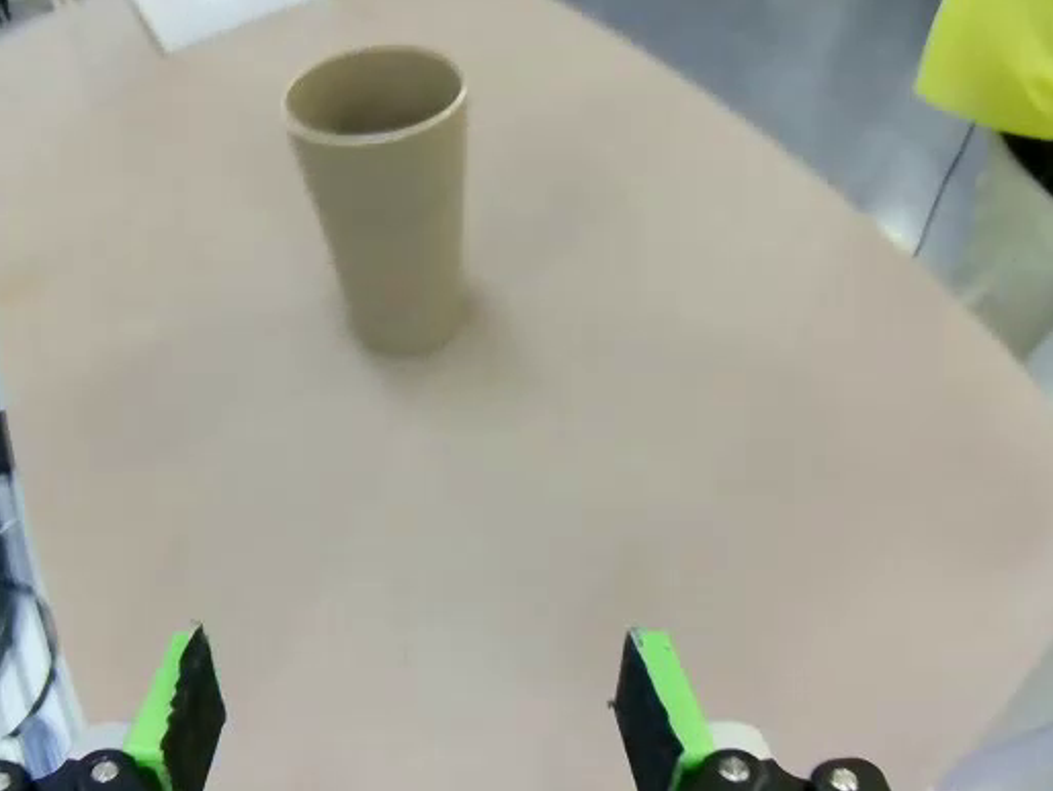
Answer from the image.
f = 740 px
(1) Please work out how wide the tan cup located at (x=373, y=113) is.
A) 0.07 m
B) 0.03 m
Solution: A
(2) Where along the depth axis is the tan cup located at (x=373, y=113), counting from the camera?
A) 0.23 m
B) 0.36 m
C) 0.58 m
Solution: B
